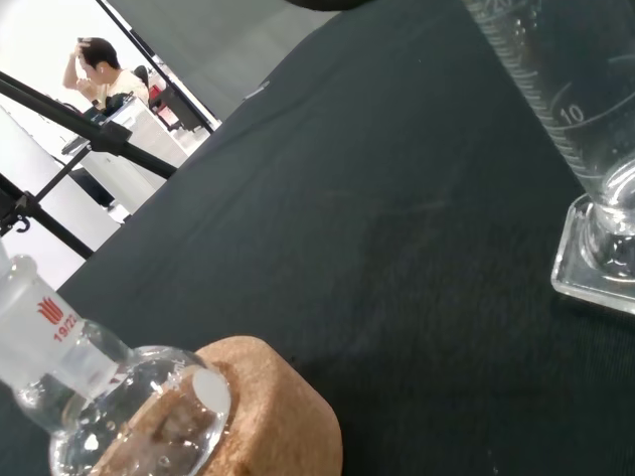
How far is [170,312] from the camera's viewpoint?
0.349 metres

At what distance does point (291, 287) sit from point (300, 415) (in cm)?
11.5

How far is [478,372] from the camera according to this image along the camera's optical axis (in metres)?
0.158

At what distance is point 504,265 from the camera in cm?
18.4

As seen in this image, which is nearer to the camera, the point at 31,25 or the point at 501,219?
the point at 501,219

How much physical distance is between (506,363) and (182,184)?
52.4 centimetres

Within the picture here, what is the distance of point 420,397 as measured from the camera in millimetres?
164

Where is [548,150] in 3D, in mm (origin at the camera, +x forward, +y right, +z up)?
(219, 82, 31)

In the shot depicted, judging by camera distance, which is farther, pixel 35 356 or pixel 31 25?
pixel 31 25

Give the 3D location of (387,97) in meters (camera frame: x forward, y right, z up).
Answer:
(0.399, 0.046, 0.092)

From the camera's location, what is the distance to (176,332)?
318mm

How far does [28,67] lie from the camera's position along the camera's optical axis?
13.687ft

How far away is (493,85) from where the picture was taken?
0.299 meters

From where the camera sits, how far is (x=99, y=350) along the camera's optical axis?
0.151m

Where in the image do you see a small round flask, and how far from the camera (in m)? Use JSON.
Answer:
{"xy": [100, 402], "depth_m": 0.148}

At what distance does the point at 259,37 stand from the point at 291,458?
209.5 cm

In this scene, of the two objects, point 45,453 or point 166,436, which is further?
point 45,453
